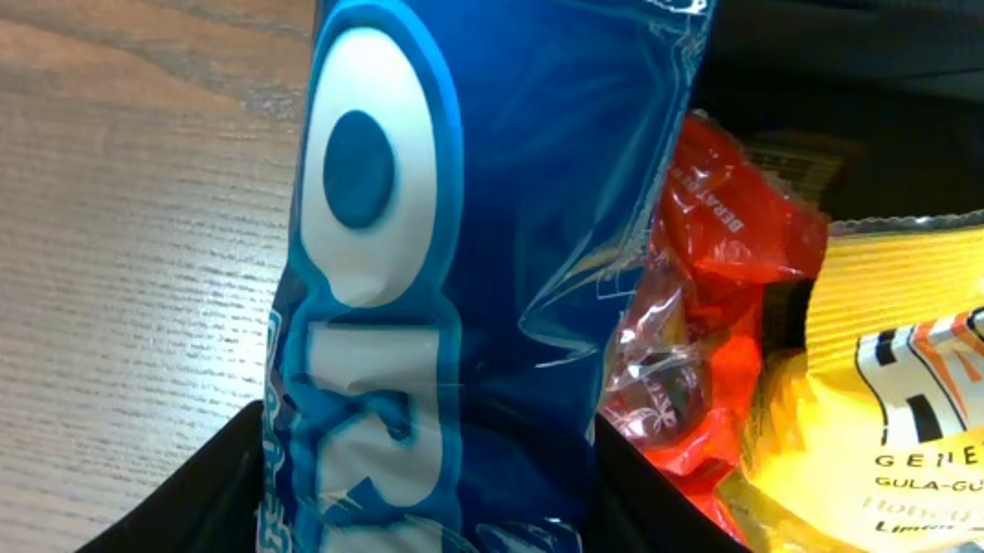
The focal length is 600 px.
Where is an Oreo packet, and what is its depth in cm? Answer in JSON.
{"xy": [516, 2], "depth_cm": 6.1}
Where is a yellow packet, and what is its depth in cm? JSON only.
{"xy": [872, 423], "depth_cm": 11.2}
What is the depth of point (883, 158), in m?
0.15
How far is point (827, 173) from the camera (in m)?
0.15
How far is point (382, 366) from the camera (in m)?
0.07
